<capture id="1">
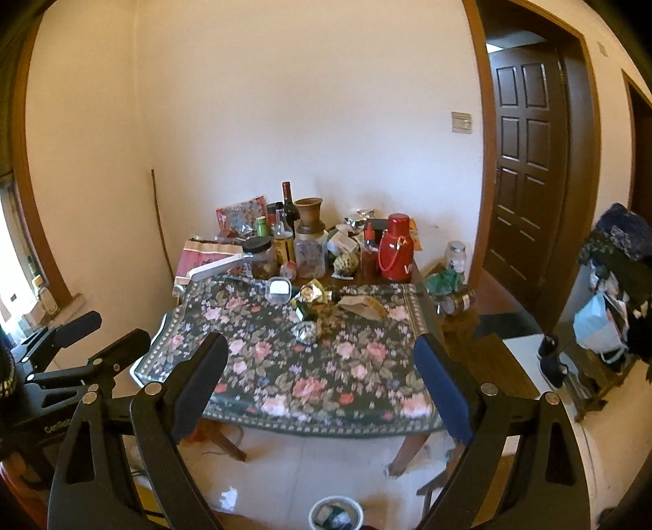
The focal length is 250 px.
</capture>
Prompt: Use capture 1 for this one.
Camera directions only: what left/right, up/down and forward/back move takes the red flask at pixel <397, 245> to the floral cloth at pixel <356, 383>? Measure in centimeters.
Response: 14.0 centimetres to the left, 28.4 centimetres down and 21.2 centimetres back.

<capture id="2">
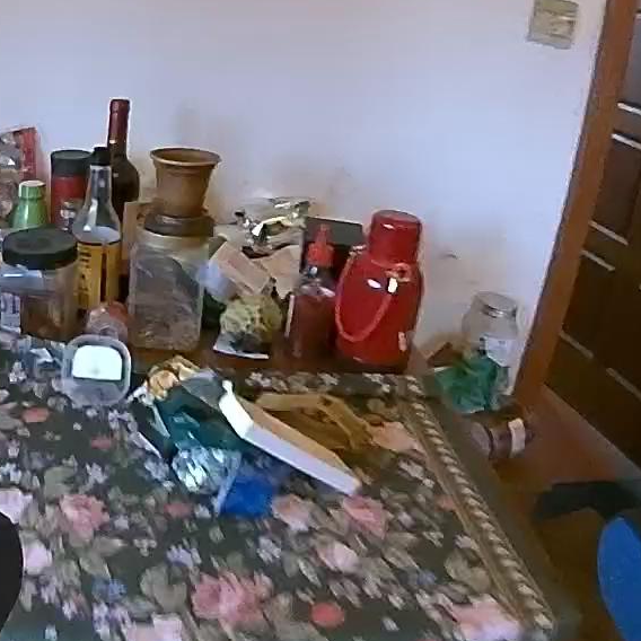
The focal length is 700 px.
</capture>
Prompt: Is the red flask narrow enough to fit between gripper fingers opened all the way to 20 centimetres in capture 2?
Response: Yes.

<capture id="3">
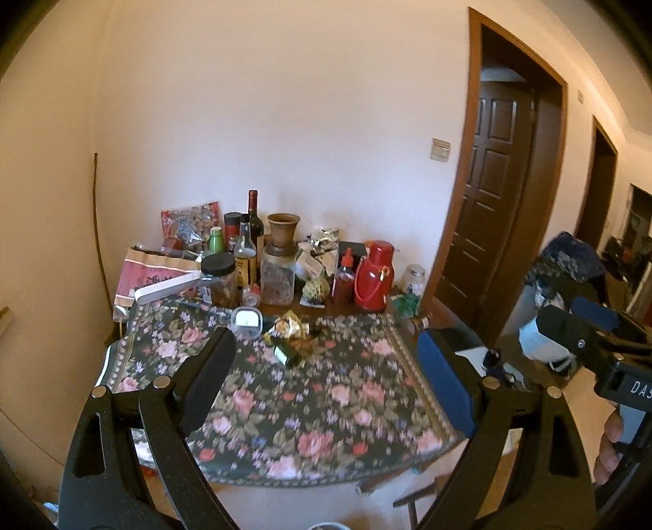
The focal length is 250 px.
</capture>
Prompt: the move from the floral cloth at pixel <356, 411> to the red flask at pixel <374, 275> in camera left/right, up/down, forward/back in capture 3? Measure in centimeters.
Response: 6.8 centimetres to the right, 24.7 centimetres up and 23.5 centimetres forward.

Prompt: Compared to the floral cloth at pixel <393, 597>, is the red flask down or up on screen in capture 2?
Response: Up.

